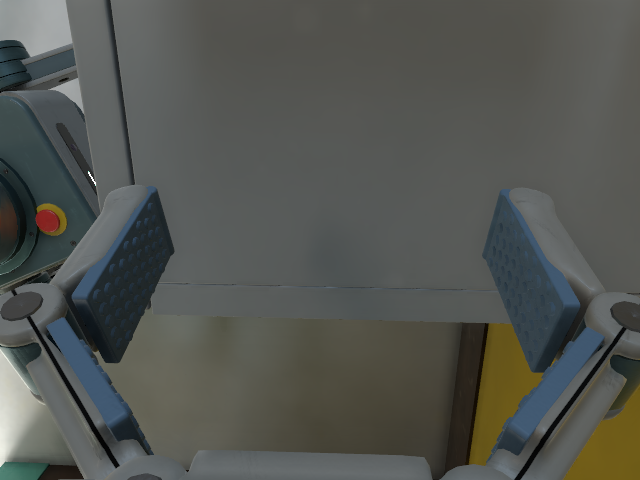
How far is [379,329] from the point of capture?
1.134 m

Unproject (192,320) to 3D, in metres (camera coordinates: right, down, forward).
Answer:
(-0.323, 0.204, 1.149)

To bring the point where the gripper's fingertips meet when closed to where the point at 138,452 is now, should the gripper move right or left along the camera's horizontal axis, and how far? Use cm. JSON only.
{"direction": "left", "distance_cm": 3.3}

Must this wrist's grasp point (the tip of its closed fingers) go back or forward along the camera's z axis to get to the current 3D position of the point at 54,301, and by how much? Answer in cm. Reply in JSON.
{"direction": "back", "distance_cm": 4.2}

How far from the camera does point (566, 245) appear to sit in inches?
4.21

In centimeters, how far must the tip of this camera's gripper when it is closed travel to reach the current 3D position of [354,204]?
7.3

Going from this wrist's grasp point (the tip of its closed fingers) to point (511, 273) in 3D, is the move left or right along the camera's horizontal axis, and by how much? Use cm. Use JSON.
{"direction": "right", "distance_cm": 4.8}

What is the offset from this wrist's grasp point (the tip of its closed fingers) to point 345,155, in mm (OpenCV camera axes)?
(9, -31, 64)

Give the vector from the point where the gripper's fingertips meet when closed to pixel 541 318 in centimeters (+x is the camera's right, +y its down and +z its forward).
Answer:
(4.7, 2.4, -3.5)

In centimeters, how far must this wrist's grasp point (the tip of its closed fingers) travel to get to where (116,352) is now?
6.6

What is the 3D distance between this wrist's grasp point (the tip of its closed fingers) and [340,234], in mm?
76

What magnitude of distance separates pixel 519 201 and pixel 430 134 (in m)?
0.084

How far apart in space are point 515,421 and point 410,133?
144 mm

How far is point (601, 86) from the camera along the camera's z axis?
18.6 centimetres

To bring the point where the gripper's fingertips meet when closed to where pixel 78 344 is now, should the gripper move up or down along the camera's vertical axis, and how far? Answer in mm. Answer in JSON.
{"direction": "down", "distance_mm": 26}

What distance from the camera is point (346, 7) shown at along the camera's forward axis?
18.1 cm

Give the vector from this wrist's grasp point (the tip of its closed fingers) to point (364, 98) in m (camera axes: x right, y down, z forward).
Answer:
(0.017, -0.054, 0.055)

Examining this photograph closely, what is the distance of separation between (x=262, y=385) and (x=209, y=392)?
14.7 centimetres

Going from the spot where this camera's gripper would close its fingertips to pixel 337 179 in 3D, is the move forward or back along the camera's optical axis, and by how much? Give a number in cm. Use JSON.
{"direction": "forward", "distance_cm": 6.7}

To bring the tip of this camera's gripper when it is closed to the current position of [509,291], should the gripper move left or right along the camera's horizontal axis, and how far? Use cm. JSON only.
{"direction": "right", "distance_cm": 4.8}
